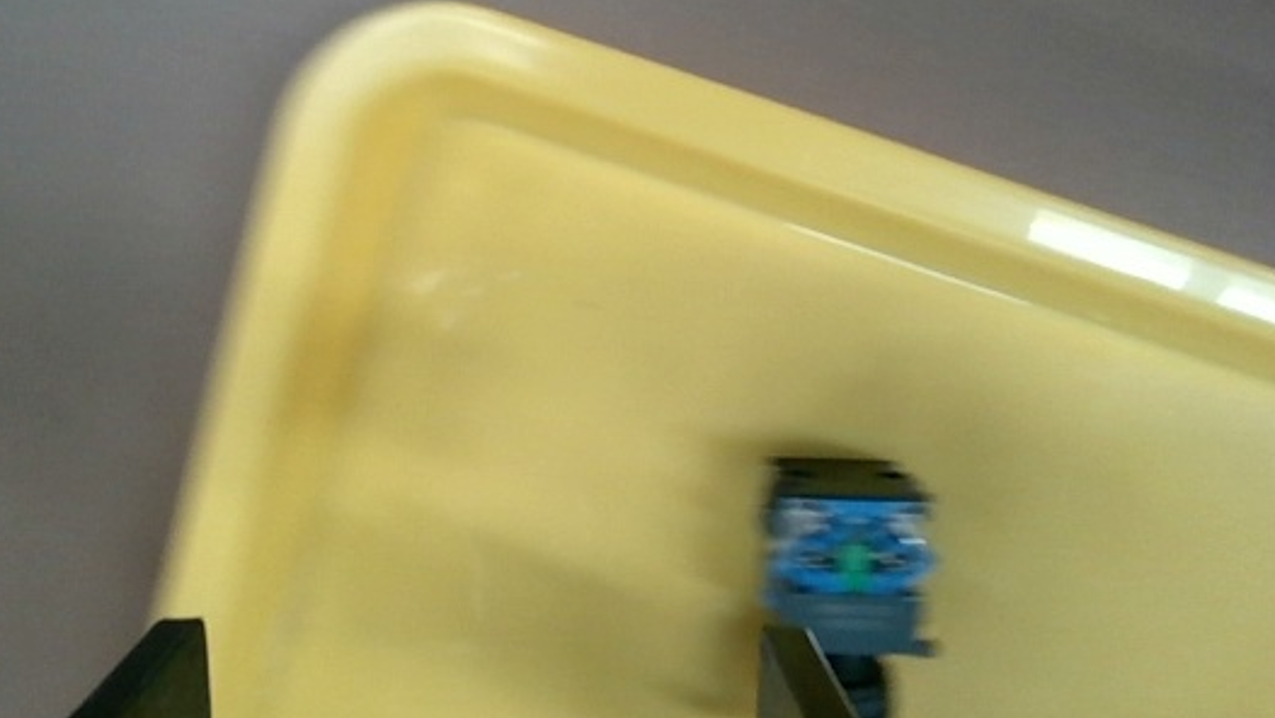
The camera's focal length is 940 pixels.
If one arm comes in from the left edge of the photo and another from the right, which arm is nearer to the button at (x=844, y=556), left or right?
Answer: right
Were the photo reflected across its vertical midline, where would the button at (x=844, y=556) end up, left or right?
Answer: left
